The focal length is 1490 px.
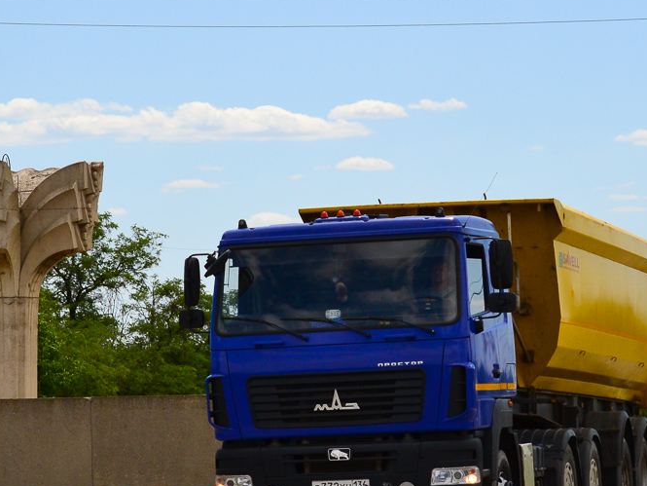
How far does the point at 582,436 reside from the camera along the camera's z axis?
57.3ft

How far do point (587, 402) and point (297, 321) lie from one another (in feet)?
20.6

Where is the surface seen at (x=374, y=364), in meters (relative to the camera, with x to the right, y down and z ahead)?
(0.46, 1.10, 13.42)

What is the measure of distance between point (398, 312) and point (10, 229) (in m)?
20.9

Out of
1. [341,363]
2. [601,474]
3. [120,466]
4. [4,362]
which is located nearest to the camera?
[341,363]

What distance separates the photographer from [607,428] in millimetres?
18541

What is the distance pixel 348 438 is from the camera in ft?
44.8

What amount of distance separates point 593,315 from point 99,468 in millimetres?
11199

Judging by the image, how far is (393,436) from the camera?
1368 cm

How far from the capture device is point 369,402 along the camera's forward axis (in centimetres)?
1348

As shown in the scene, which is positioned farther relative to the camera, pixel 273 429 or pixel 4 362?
pixel 4 362

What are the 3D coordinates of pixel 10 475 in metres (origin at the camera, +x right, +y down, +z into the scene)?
(-5.49, 4.07, 26.06)

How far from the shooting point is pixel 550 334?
15984 mm

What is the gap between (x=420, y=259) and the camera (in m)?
13.7

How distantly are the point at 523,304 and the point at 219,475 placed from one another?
13.2 ft

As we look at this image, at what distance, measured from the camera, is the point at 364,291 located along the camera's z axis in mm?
13635

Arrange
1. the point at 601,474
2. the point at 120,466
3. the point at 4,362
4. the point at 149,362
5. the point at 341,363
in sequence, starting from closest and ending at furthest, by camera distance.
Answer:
the point at 341,363
the point at 601,474
the point at 120,466
the point at 4,362
the point at 149,362

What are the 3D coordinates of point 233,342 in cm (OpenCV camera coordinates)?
(-83, 91, 1371)

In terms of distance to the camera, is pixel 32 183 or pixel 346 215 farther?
pixel 32 183

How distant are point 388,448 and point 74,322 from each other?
66.4 meters

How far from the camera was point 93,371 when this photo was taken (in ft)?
216

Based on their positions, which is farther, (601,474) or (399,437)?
(601,474)

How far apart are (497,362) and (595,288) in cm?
359
